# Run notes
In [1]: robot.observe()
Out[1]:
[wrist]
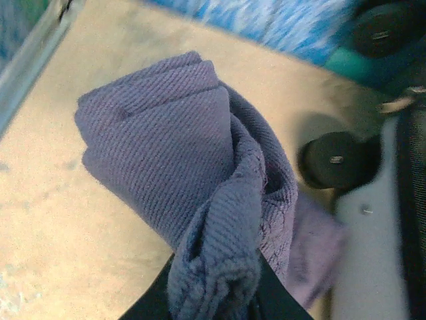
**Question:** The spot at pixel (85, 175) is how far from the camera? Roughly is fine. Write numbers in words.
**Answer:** Twenty-five centimetres

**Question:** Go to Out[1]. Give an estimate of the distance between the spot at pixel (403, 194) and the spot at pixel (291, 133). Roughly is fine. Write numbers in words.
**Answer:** Fourteen centimetres

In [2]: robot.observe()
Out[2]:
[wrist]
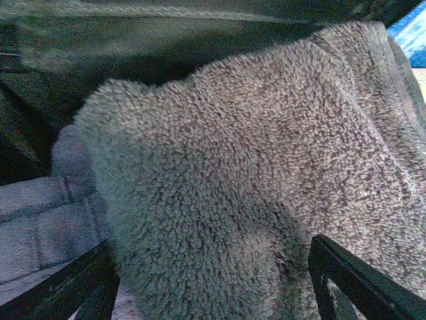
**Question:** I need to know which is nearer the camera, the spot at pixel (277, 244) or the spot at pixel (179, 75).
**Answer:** The spot at pixel (277, 244)

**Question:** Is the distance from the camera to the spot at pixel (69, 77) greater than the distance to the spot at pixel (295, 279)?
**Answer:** Yes

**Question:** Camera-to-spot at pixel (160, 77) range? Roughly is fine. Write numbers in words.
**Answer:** Nineteen centimetres

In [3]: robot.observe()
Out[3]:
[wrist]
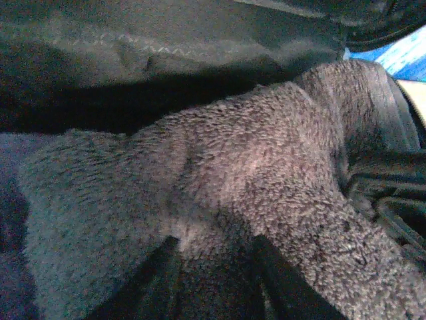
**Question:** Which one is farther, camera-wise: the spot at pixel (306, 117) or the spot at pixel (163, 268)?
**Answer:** The spot at pixel (306, 117)

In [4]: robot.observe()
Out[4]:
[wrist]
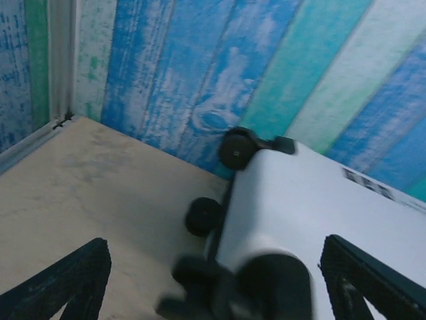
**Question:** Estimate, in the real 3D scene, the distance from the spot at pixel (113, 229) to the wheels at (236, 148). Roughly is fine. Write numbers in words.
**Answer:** Twenty-three centimetres

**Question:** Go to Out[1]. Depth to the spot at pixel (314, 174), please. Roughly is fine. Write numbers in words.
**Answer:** Twenty-seven centimetres

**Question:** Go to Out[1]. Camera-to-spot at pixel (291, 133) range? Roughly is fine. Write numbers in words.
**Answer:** Thirty-one centimetres

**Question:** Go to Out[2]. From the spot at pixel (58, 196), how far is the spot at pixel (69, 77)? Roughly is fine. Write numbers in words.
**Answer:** Eight centimetres

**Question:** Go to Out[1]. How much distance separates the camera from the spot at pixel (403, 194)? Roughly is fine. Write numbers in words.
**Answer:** Nineteen centimetres

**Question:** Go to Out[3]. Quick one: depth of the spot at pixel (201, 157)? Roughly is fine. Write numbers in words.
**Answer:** Ten centimetres

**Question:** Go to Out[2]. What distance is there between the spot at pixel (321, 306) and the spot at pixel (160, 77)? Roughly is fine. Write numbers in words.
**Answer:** Seventeen centimetres

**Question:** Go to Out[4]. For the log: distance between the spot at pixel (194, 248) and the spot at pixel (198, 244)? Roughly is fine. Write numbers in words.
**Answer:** One centimetre

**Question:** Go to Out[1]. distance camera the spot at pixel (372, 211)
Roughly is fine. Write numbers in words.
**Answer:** Twenty-two centimetres

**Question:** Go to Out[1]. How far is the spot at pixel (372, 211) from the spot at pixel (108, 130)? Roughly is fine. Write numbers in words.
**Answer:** Twenty-two centimetres

